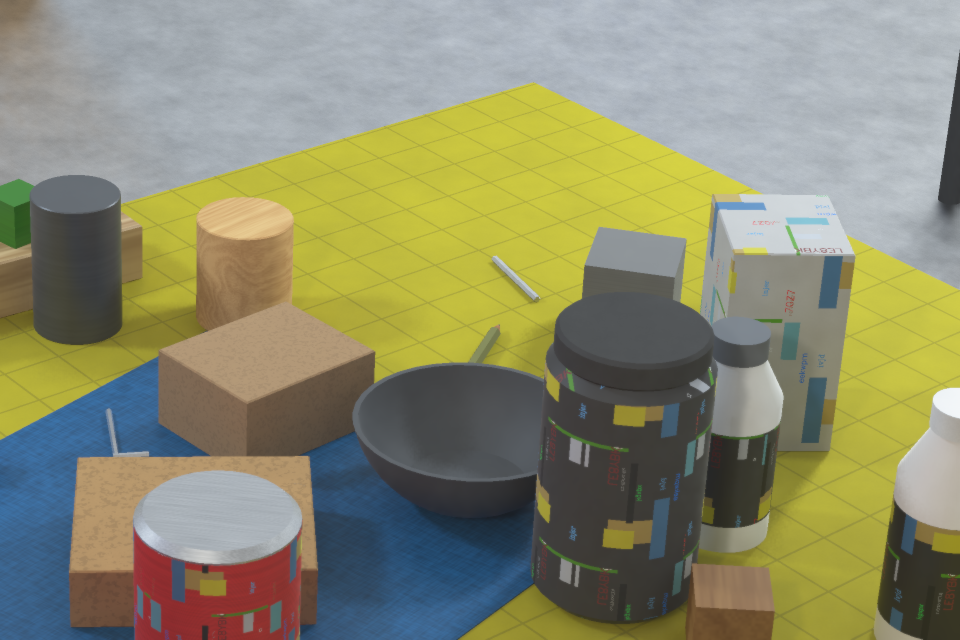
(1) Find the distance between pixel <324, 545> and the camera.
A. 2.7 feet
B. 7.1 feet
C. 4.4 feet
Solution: C
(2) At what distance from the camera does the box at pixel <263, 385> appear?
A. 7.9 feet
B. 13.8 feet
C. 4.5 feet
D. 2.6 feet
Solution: C
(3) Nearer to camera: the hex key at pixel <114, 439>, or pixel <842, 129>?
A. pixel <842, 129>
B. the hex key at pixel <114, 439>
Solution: B
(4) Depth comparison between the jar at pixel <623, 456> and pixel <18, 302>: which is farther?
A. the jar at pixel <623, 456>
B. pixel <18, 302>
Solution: B
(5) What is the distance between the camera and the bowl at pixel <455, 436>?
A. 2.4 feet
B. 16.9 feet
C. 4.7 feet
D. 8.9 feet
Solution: C
